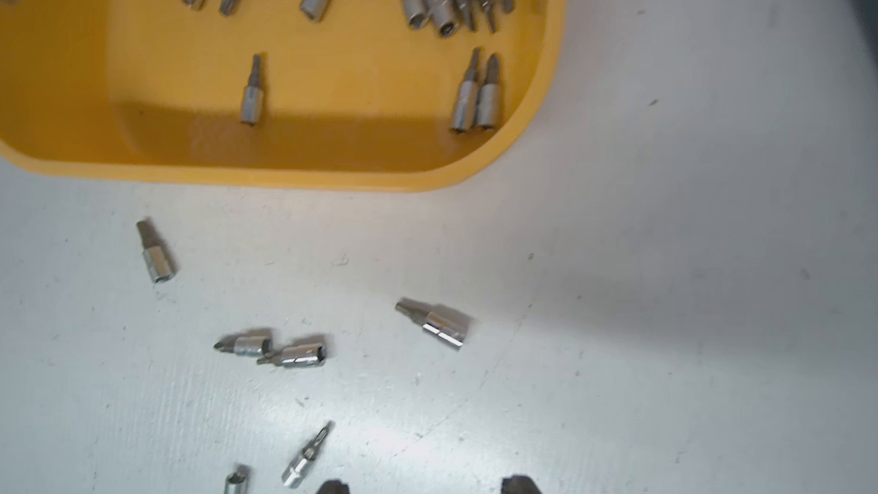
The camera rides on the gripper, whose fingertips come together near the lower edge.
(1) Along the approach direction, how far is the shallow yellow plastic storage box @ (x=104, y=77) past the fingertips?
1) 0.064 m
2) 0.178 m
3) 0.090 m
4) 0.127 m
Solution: 2
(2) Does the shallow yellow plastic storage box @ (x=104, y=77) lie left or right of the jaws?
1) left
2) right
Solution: 1
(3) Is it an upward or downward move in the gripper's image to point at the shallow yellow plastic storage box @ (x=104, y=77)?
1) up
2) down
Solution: 1
